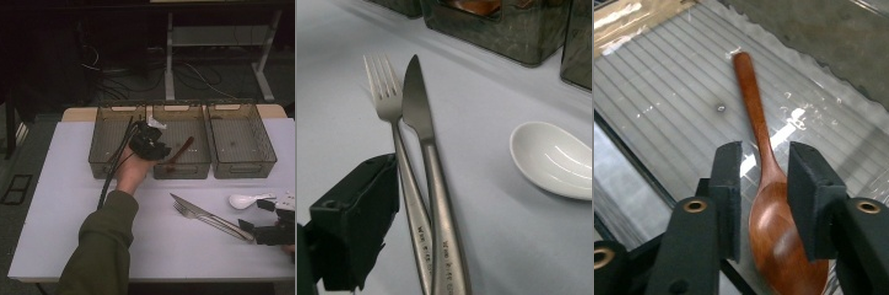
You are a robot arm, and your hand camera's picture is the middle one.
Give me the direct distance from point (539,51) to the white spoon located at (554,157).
10.8 centimetres
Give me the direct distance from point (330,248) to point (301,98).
22.1 centimetres
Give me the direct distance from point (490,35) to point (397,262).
19.4 centimetres
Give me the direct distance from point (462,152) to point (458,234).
5.6 centimetres
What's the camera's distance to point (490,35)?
23.1 centimetres
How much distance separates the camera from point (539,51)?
21.0 centimetres
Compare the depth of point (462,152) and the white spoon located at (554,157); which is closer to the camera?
the white spoon located at (554,157)
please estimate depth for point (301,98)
24.8 centimetres
